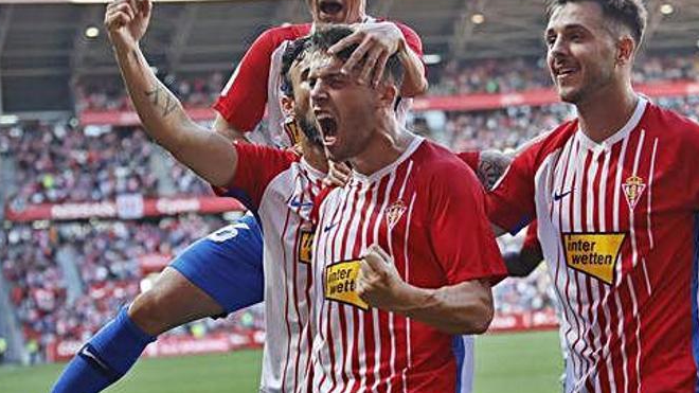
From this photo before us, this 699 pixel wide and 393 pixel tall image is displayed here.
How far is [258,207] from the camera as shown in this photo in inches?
196

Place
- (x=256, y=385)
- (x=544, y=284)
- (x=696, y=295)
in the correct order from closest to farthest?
(x=696, y=295) → (x=256, y=385) → (x=544, y=284)

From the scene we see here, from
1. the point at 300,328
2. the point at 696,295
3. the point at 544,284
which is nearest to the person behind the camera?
the point at 696,295

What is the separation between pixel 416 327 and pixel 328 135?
594mm

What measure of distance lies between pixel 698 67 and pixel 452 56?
7.98 metres

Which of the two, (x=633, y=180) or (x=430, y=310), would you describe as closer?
(x=430, y=310)

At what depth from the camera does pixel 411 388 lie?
3928mm

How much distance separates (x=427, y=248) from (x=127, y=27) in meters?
1.19

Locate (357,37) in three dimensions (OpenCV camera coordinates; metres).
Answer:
(0.02, -0.45, 3.99)

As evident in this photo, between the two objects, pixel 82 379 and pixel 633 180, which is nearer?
pixel 633 180

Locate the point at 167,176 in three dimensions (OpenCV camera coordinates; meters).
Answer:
(-5.64, -0.62, 43.78)

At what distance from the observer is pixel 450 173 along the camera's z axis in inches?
157

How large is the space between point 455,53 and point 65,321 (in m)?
15.7

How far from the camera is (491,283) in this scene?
153 inches

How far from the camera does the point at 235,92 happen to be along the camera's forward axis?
5.62m

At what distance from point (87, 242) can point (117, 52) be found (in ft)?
127

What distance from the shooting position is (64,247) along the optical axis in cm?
4224

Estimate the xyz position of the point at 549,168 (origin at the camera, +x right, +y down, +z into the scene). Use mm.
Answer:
(661, -91, 4654)

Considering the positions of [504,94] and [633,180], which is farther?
[504,94]

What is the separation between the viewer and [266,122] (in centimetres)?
588

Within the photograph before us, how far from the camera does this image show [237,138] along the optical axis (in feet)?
18.5

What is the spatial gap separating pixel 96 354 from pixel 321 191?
1745 millimetres

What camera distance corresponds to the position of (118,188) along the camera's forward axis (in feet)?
141
